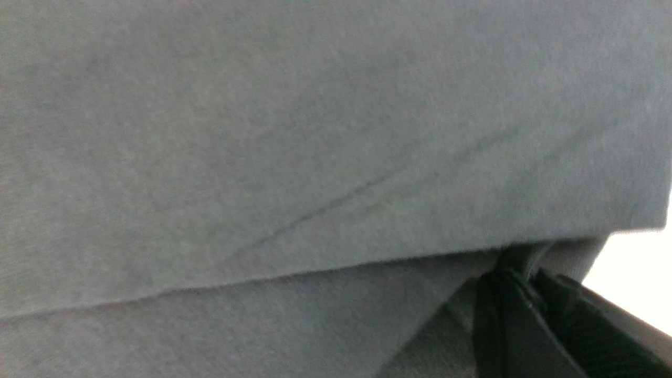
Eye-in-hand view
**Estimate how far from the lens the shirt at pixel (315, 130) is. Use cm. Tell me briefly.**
In camera coordinates, the shirt at pixel (315, 130) has a depth of 11.9 cm.

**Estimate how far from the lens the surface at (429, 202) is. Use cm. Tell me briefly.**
In camera coordinates, the surface at (429, 202) has a depth of 11.9 cm.

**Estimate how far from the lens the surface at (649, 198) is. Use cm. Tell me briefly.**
In camera coordinates, the surface at (649, 198) has a depth of 13.5 cm.

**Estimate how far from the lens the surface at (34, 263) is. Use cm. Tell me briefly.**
In camera coordinates, the surface at (34, 263) has a depth of 9.5 cm.

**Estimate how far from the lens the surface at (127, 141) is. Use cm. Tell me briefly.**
In camera coordinates, the surface at (127, 141) has a depth of 10.8 cm.

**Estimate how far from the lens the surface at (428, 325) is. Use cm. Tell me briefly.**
In camera coordinates, the surface at (428, 325) has a depth of 11.7 cm.

